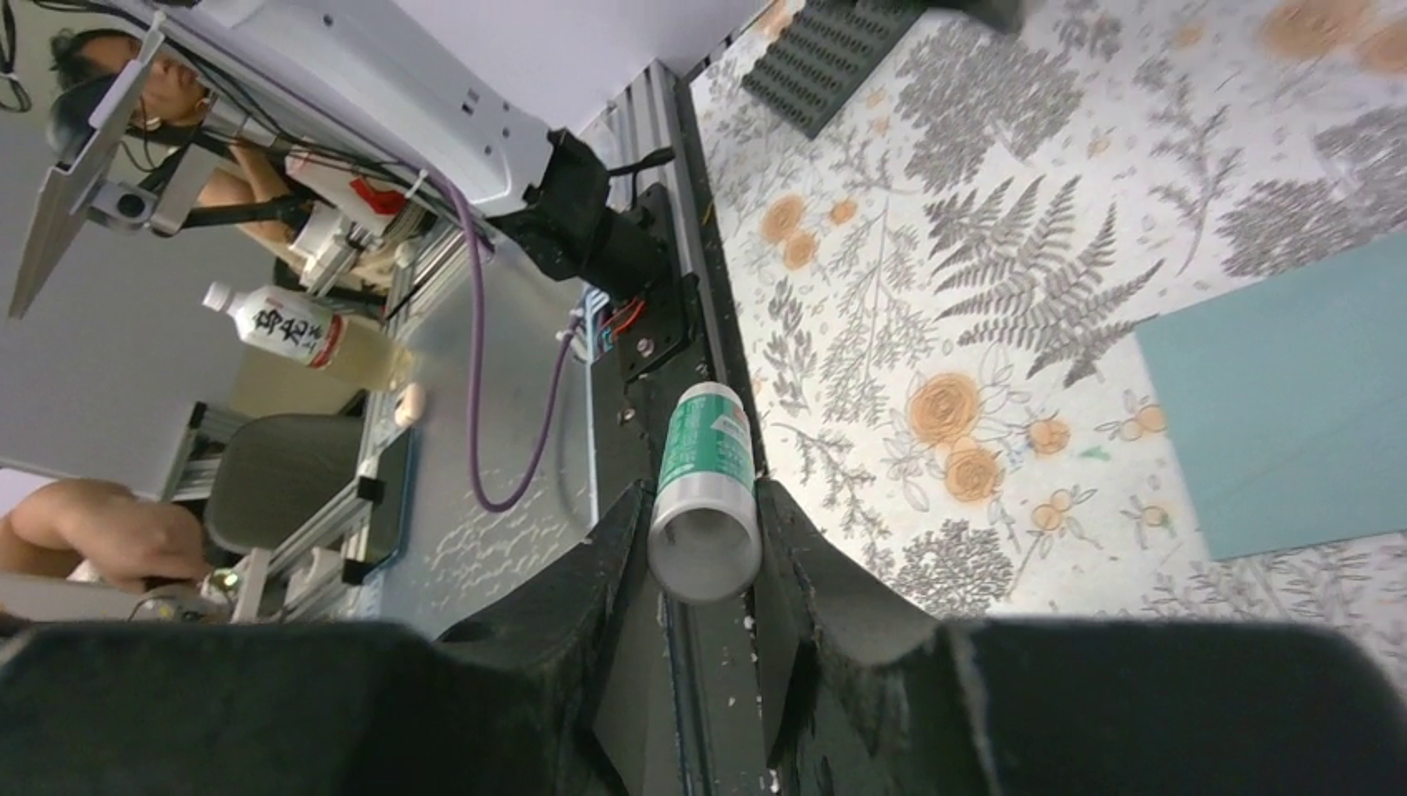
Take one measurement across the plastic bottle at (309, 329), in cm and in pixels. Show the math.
Physical span ≈ 6.9 cm
Opposite edges: (297, 360), (318, 306)
Span in the image = √((318 - 297)² + (360 - 306)²) = 58 px
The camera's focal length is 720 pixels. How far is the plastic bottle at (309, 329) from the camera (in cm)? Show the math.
Depth = focal length × physical span / span in the image = 720 × 6.9 / 58 = 85.7 cm
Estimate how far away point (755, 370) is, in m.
0.485
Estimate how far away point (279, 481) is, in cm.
151.3
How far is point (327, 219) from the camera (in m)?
1.354
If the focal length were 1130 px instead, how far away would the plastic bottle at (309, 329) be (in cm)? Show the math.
Depth = focal length × physical span / span in the image = 1130 × 6.9 / 58 = 134.4 cm
